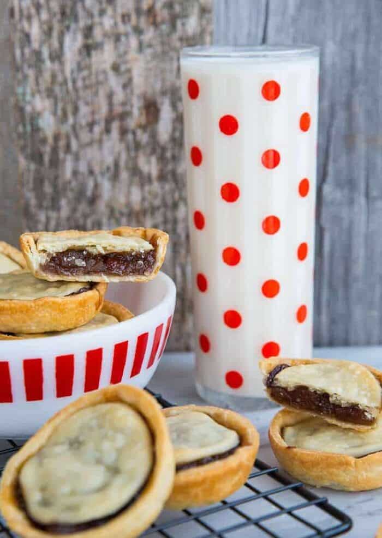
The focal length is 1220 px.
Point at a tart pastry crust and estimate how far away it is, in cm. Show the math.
Pixel: (66, 235)
Opposite edges: (24, 255), (166, 249)
Apparent size = √((166 - 24)² + (255 - 249)²) = 142 px
True size ≈ 6.5 cm
Depth = focal length × true size / apparent size = 1220 × 6.5 / 142 = 55.8 cm
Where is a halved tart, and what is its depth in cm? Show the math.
Pixel: (95, 254)
Opposite edges: (23, 254), (165, 253)
Apparent size = √((165 - 23)² + (254 - 253)²) = 142 px
True size ≈ 6.5 cm
Depth = focal length × true size / apparent size = 1220 × 6.5 / 142 = 55.8 cm
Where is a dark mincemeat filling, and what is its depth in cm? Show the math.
Pixel: (100, 263)
Opposite edges: (40, 265), (155, 260)
Apparent size = √((155 - 40)² + (265 - 260)²) = 115 px
True size ≈ 5.3 cm
Depth = focal length × true size / apparent size = 1220 × 5.3 / 115 = 56.2 cm
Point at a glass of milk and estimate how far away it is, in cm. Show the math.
Pixel: (249, 211)
Opposite edges: (246, 407), (254, 48)
Apparent size = √((254 - 246)² + (407 - 48)²) = 359 px
True size ≈ 17.7 cm
Depth = focal length × true size / apparent size = 1220 × 17.7 / 359 = 60.2 cm
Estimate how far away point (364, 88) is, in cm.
66.7
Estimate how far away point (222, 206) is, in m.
0.59
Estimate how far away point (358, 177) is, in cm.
68.2
